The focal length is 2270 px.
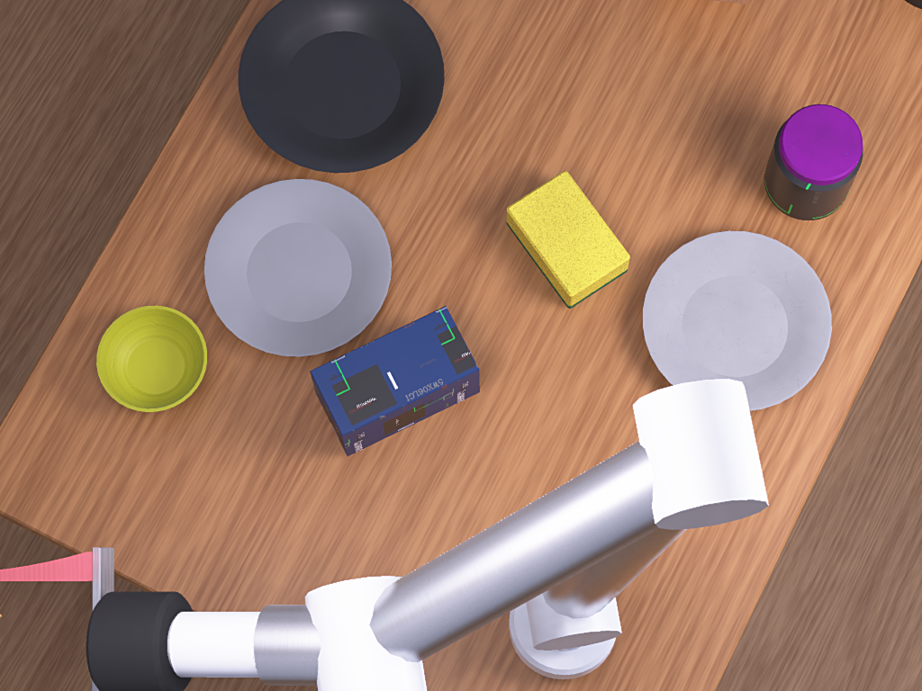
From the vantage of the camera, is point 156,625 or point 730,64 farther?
point 730,64

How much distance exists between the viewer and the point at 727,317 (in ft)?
6.747

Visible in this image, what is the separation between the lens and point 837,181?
1.999 m

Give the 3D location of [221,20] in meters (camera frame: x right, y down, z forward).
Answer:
(-0.308, -0.420, 2.921)

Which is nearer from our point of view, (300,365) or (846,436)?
(300,365)

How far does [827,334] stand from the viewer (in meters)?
2.032

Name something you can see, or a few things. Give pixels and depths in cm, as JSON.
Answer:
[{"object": "plate", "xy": [297, 267], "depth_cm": 207.4}, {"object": "sponge", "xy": [567, 239], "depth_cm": 204.2}]

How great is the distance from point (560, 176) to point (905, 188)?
322mm

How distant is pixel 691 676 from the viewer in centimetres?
196.8

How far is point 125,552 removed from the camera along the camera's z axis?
2004 millimetres

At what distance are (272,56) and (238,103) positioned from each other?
0.055 metres

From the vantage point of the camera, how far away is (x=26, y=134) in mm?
2878

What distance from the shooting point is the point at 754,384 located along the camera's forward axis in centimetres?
203.3

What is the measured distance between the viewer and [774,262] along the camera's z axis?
81.10 inches

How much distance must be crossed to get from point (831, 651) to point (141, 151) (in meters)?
1.057

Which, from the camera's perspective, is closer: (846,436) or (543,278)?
(543,278)

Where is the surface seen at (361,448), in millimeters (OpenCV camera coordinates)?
(-89, 92, 2023)

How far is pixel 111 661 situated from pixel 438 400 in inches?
21.05
